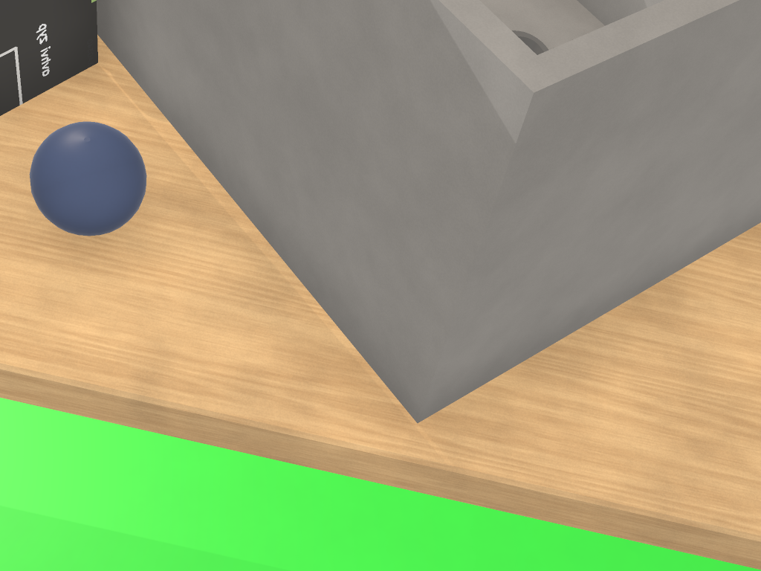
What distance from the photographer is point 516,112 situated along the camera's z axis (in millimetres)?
437

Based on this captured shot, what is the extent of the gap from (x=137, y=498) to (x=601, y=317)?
93.5 centimetres

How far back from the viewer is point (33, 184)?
0.604m

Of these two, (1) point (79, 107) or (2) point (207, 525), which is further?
(2) point (207, 525)

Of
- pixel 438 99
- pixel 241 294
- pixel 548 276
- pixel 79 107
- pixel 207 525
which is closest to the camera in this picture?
pixel 438 99

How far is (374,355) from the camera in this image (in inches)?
23.80

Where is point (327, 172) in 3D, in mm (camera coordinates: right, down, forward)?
(-24, -52, 566)

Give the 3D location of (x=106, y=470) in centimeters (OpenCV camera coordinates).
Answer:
(-32.6, 22.0, 148.1)

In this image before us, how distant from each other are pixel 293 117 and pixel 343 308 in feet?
0.327

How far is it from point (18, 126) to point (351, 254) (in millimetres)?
216

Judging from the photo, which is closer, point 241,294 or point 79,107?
point 241,294

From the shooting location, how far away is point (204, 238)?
2.115 feet

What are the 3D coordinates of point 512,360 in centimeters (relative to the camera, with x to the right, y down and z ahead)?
(6.6, 3.7, 61.7)

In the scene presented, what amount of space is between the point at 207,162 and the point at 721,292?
0.288m

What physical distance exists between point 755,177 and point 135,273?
0.323 m

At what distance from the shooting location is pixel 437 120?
478mm

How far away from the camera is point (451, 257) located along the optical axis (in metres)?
0.511

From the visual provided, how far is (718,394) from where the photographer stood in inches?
25.05

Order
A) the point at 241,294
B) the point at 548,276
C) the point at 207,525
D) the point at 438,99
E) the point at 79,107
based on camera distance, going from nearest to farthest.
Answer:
the point at 438,99 → the point at 548,276 → the point at 241,294 → the point at 79,107 → the point at 207,525

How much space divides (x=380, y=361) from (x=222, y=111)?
151mm

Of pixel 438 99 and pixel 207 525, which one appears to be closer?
pixel 438 99

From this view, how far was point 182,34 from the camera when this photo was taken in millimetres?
630

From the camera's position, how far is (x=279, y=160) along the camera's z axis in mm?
600
